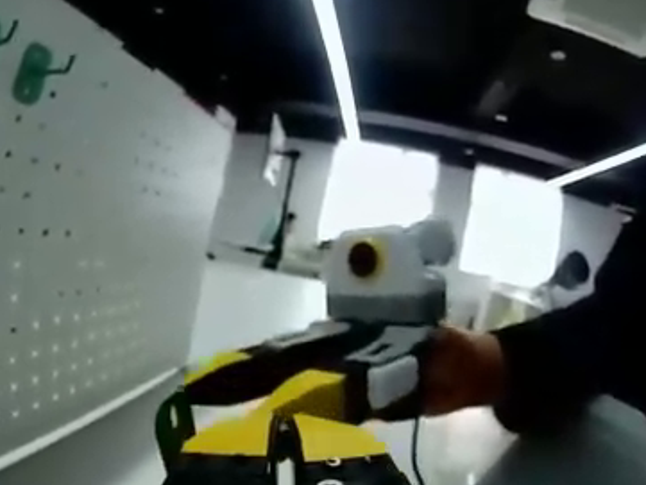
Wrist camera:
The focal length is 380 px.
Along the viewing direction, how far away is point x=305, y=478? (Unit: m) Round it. 0.07 meters
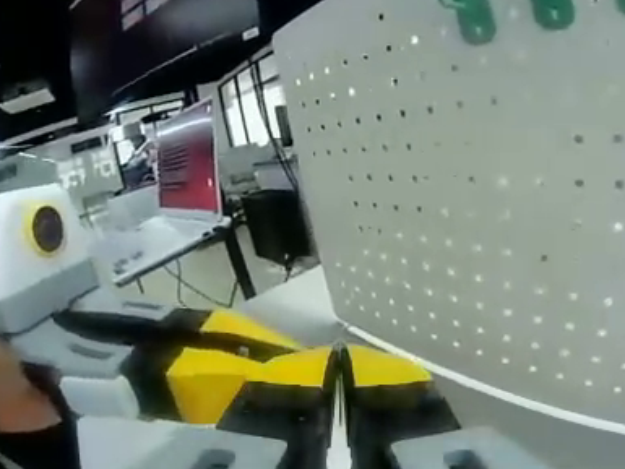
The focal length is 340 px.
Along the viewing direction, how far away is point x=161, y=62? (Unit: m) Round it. 0.55 meters
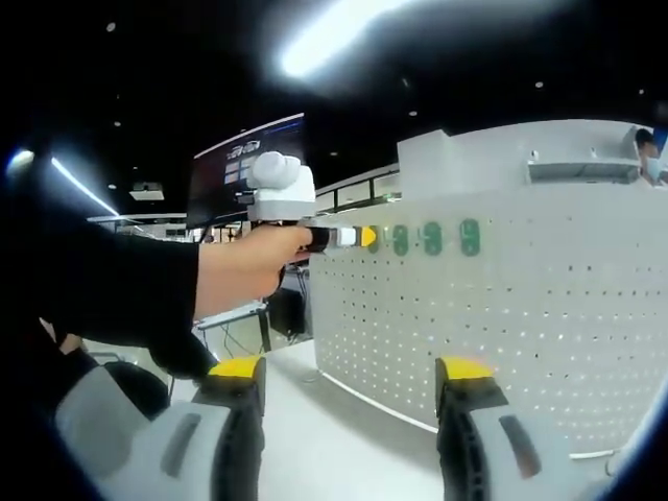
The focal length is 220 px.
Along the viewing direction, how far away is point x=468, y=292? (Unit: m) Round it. 0.24 meters
